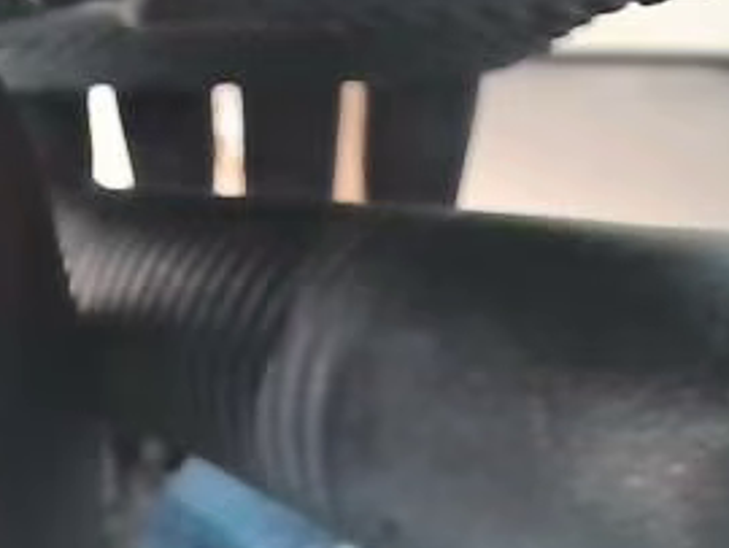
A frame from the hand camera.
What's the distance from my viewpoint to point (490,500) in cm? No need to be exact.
6 cm

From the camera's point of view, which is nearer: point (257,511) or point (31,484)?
Point (31,484)

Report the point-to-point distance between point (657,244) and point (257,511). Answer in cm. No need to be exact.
14 cm

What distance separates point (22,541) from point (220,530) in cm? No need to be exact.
13 cm

